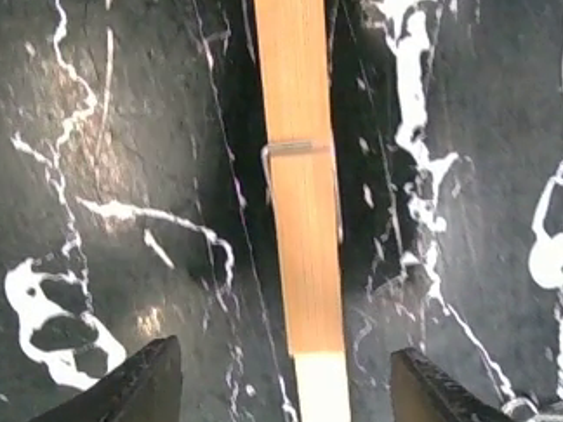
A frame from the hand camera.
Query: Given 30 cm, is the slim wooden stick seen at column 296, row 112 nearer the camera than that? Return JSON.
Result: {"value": true}
